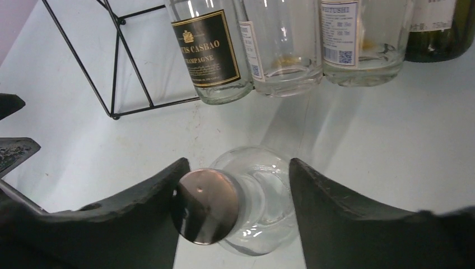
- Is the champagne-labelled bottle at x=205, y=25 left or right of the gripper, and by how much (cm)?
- left 3.7 cm
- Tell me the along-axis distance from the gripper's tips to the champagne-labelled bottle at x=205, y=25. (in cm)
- 17.7 cm
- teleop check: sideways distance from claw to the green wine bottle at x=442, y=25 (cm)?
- right 20.7 cm
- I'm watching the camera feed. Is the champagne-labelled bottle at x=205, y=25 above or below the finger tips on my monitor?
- above
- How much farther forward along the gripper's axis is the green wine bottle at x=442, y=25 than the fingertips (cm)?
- 15.9 cm
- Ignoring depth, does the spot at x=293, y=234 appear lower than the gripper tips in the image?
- yes
